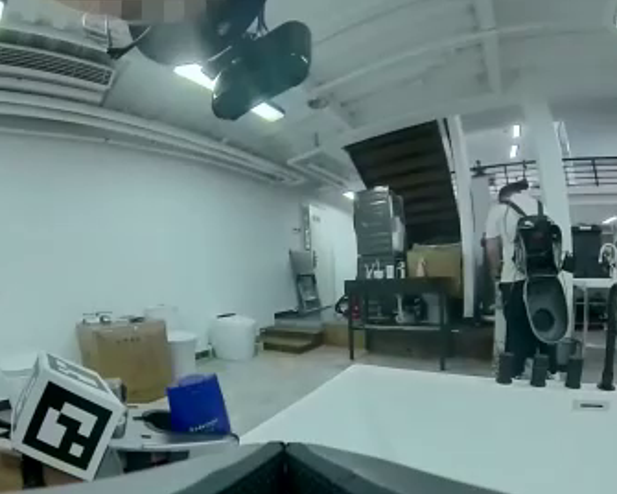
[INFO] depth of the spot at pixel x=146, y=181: 288 centimetres
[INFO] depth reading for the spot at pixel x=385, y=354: 292 centimetres
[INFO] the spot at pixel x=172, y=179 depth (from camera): 316 centimetres
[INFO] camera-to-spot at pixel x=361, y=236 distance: 357 centimetres
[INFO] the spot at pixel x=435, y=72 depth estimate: 261 centimetres
